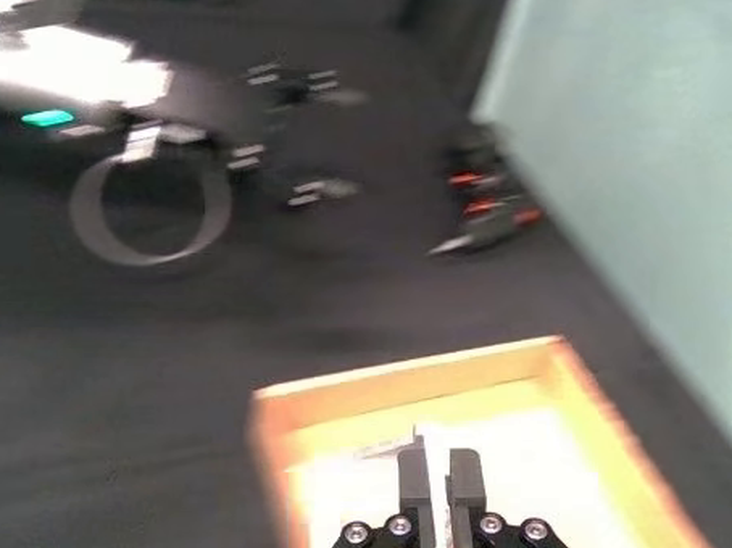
(1) Camera-to-pixel x=178, y=165 range (mm)? Use a full sentence.
Solution: Relative to the camera, pixel x=178, y=165 sits at a depth of 522 millimetres.
(2) Is pixel x=724, y=294 at a shallower depth than pixel x=452, y=182? Return a boolean.
Solution: False
(3) Farther one, pixel x=324, y=37 or pixel x=563, y=447? Use a full sentence.
Solution: Given pixel x=324, y=37 and pixel x=563, y=447, the farther one from the lens is pixel x=324, y=37.
(4) Next, the distance between pixel x=658, y=476 and pixel x=324, y=37. In mm, please. Use a full sentence.
Solution: The distance of pixel x=658, y=476 from pixel x=324, y=37 is about 604 millimetres.
(5) Quick one: depth of pixel x=671, y=28 (mm)? Use a full sentence.
Solution: Relative to the camera, pixel x=671, y=28 sits at a depth of 780 millimetres.
(6) What is the distance between the camera and pixel x=658, y=476 (mm)? Use a full sentence.
Solution: The estimated depth of pixel x=658, y=476 from the camera is 416 millimetres.
